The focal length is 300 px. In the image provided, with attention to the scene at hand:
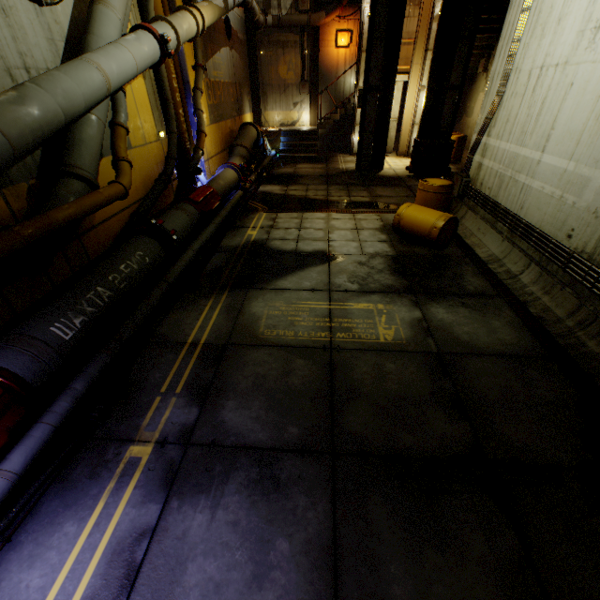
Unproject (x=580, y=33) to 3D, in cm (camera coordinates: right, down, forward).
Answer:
(427, -406, 456)

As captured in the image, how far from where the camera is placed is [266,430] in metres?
3.23

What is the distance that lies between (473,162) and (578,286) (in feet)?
15.2

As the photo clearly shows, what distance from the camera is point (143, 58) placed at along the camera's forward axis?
5.07 metres

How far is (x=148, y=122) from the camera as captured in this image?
736cm

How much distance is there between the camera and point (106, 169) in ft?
19.6

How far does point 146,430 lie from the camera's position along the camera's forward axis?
3.25 m

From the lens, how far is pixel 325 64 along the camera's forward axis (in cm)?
1659

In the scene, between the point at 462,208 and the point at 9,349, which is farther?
the point at 462,208

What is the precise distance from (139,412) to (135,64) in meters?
5.37

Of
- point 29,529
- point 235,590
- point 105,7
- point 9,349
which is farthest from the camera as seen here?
point 105,7

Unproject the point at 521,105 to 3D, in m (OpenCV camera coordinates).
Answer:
(4.34, -3.81, 5.88)

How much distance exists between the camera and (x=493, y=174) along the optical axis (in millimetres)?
6773

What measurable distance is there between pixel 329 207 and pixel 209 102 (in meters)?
6.49

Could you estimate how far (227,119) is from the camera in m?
13.3

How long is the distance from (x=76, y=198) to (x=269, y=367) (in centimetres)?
376

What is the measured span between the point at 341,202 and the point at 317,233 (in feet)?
9.16

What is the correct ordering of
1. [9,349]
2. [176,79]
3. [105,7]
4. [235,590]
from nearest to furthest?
1. [235,590]
2. [9,349]
3. [105,7]
4. [176,79]

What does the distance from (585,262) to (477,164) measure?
4.26 metres

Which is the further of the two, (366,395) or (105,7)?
(105,7)

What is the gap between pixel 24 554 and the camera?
7.83 feet

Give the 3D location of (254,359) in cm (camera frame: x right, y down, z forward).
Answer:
(-62, 81, 409)
